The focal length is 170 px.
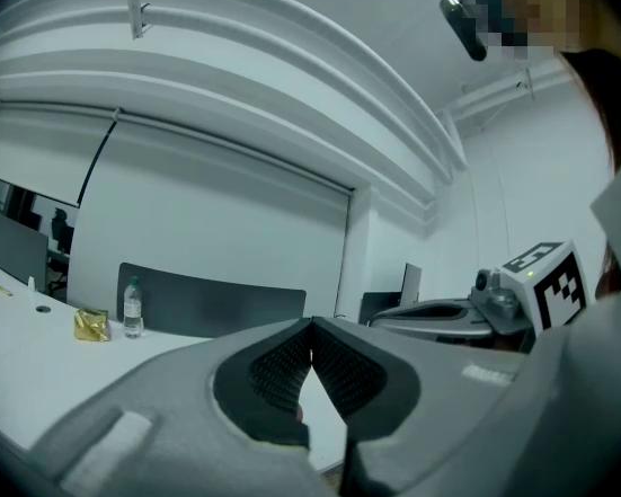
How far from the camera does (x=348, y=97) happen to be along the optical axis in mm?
708

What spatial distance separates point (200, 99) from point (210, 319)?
1.088 meters

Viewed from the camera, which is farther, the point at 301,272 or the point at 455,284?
the point at 455,284

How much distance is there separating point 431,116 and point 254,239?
1.304 m

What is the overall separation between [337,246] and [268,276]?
1.850 ft

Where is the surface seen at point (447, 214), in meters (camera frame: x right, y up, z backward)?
(1.541, 0.356, -1.565)

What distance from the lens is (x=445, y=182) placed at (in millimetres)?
1296

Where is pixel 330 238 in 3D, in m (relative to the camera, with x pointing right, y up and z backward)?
(0.151, 0.075, -1.262)

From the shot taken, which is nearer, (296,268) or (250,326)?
(250,326)

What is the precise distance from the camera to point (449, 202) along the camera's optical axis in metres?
1.561

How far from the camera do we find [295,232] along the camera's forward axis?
44.14 inches

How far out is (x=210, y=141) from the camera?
2.704 ft

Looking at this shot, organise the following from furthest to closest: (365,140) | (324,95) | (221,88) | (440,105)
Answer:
(440,105)
(365,140)
(324,95)
(221,88)

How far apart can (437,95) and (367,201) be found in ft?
5.129

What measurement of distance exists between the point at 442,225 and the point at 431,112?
4.330ft

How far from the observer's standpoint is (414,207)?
160.4 centimetres

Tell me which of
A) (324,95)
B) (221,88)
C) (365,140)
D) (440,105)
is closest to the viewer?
(221,88)

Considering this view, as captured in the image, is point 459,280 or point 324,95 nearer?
point 324,95

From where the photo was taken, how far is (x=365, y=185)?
1255mm

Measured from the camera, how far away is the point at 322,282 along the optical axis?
1220mm

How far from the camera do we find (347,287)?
122.3cm

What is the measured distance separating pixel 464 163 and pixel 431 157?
0.335 m

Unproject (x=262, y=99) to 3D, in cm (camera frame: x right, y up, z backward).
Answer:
(-29.8, 88.4, -78.4)
